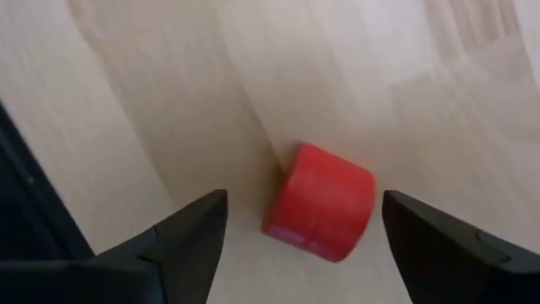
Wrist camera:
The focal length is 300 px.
- Quick one: depth of the red block at [319, 203]?
(A) 9.6 cm (B) 5.1 cm
- A
- depth of the spot at pixel [472, 91]
(A) 10.2 cm (B) 15.6 cm
- A
- How far do you reckon the red block at [319, 203] is from the spot at pixel [101, 221]?
(A) 18.2 cm (B) 36.6 cm (C) 9.1 cm (D) 73.6 cm
- C
- Please report the distance between the lens and the spot at pixel [280, 14].
(A) 17.2 cm (B) 3.6 cm (C) 6.1 cm (D) 10.2 cm
- D
- Depth of the spot at pixel [172, 124] from the viewer?
(A) 5.2 cm (B) 1.1 cm (C) 2.4 cm (D) 11.4 cm
- D
